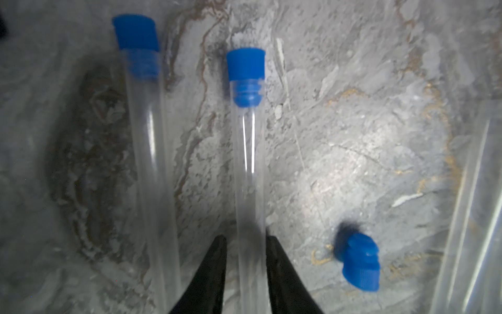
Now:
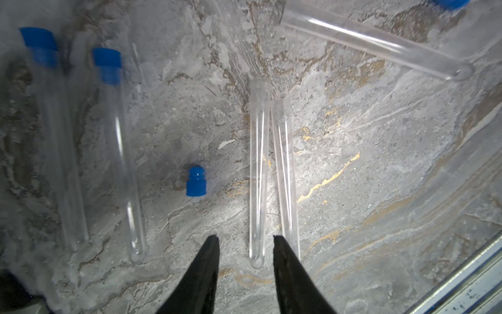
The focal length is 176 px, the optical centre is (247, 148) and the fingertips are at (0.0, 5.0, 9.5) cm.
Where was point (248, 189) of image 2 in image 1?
[430, 267]
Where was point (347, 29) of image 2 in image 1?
out of view
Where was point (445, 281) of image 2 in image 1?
out of view
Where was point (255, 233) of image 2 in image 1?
out of view
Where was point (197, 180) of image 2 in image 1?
[366, 263]
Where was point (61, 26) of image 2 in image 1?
[166, 13]
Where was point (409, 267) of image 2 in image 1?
out of view
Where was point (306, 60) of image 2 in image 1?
out of view
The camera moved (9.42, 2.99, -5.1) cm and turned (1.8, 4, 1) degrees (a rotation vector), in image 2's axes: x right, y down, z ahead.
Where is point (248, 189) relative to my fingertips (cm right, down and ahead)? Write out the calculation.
Same point in image 1: (430, 267)
Lens distortion: small
With the camera's turn undone = (430, 267) rotated by (-1.8, -4, -1) degrees = (411, 264)
Parallax in x = 411 - 248 = 163 px
Pixels from centre = 411 - 247 = 164 px
Depth = (focal length × move right - pixels from centre × move ahead) / parallax = (176 × 9.42 - 164 × (-5.1)) / 163 = (1657.92 - (-836.4)) / 163 = 2494.32 / 163 = 15.3 cm
Right of the camera ≈ 0.1 cm
Down from the camera ≈ 3.3 cm
From the fingertips = (right, down, depth) - fingertips = (0.1, 3.3, 15.3) - (0.0, 5.0, 9.5) = (0.1, -1.7, 5.8) cm
Between the fingers? no
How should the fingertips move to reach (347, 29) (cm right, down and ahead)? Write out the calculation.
Same point in image 1: out of view, so can't triangulate
Depth by eye ≈ 13.4 cm
Right of the camera ≈ 7.6 cm
Down from the camera ≈ -8.5 cm
From the fingertips = (right, down, depth) - fingertips = (7.6, -8.5, 13.4) - (0.0, 5.0, 9.5) = (7.6, -13.5, 3.9) cm
Between the fingers? no
